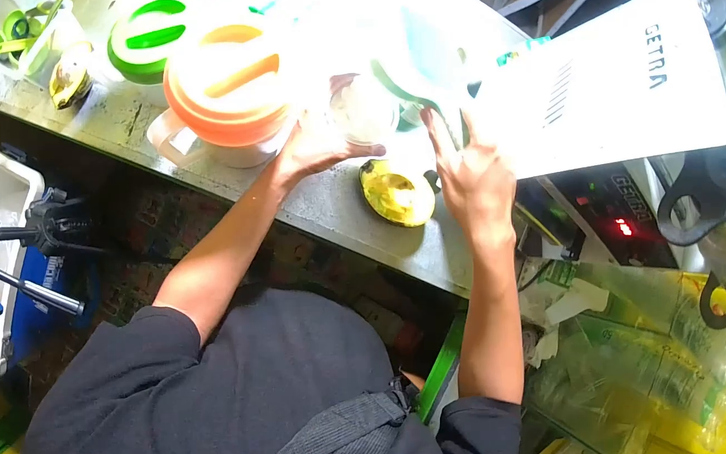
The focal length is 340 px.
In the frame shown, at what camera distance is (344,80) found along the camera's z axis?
40.0 cm

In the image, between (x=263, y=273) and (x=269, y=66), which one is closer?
(x=269, y=66)

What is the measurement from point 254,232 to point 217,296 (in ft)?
0.293

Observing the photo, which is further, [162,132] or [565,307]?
[565,307]

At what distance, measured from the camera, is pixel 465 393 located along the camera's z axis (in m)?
0.371

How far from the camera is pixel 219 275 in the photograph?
370 millimetres

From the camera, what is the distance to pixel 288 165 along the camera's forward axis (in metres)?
0.389

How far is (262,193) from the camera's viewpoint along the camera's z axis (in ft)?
1.266

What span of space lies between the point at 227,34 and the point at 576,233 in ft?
1.693

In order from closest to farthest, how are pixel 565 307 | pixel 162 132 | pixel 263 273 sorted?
pixel 162 132, pixel 565 307, pixel 263 273

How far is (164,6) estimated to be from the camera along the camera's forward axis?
311 mm

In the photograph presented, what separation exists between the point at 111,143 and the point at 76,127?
0.081 metres

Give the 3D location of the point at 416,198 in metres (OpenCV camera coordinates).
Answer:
(0.081, -0.044, 0.519)

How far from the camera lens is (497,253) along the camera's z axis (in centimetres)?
31.7

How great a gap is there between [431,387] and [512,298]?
14.87 inches

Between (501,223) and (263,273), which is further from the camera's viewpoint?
(263,273)

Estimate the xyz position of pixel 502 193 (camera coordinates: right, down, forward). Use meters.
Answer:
(0.136, -0.033, 0.312)

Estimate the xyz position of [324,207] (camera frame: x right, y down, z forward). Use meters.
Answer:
(-0.058, -0.029, 0.517)

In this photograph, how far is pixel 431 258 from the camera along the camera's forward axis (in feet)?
1.862

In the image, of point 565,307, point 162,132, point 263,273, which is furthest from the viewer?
point 263,273

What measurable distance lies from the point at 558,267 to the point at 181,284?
23.79 inches

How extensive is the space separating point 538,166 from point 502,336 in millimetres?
183

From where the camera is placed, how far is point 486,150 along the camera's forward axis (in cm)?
29.6
